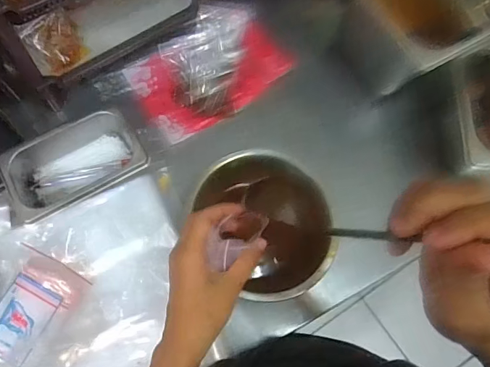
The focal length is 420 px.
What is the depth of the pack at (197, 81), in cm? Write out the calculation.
Opposite edges: (148, 118), (260, 24)
Actual size ≈ 21.7 cm
Apparent size = √((260 − 148)² + (118 − 24)²) = 146 px
Depth = focal length × actual size ÷ apparent size = 420 × 21.7 ÷ 146 = 62.4 cm
